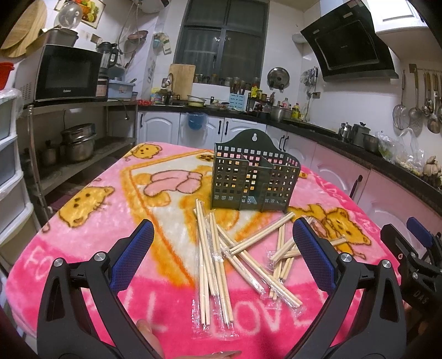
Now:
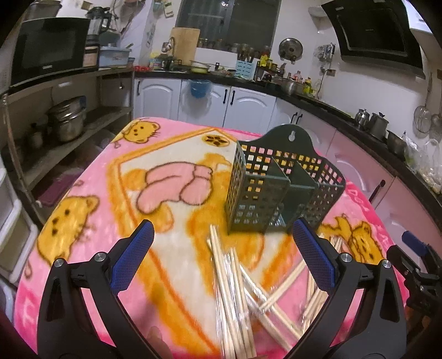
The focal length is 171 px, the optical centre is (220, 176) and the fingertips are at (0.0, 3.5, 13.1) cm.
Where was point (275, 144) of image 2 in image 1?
[242, 144]
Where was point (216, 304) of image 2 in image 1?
[196, 249]
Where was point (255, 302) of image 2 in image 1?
[228, 247]
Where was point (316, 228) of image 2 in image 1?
[286, 208]
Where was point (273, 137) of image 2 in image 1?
[240, 139]
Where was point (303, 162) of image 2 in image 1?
[267, 157]
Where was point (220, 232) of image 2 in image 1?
[204, 207]
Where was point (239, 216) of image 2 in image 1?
[217, 194]
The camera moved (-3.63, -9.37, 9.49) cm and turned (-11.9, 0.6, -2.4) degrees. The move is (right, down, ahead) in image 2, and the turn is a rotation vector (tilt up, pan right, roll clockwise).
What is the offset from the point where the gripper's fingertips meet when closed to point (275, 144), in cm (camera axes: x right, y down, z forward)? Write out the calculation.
Match in image 1: (242, 144)
Lens distortion: small
Corrected for the turn = (242, 144) rotated by (11.9, -0.6, 2.4) degrees = (244, 106)
Shift in y = 106 − 144 = -38 px
Pixels from centre = 106 − 176 = -70 px
Depth = (focal length × move down − pixels from centre × move ahead) / shift = (171 × (-9.37) − (-70) × 9.49) / (-38) = (-1602.27 − (-664.3)) / (-38) = -937.97 / (-38) = 24.7 cm
Right of the camera ≈ 8.2 cm
Down from the camera ≈ -4.8 cm
From the fingertips = (right, down, depth) − fingertips = (8.2, -4.8, 24.7) − (0.0, 3.5, 13.1) = (8.2, -8.3, 11.6) cm
Between the fingers? no
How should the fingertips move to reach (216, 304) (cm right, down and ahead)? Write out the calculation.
Match in image 1: (196, 249)
Lens distortion: too large to triangulate
Depth ≈ 15.7 cm
Right of the camera ≈ -0.5 cm
Down from the camera ≈ 15.0 cm
From the fingertips = (right, down, depth) − fingertips = (-0.5, 15.0, 15.7) − (0.0, 3.5, 13.1) = (-0.5, 11.5, 2.6) cm
Between the fingers? no
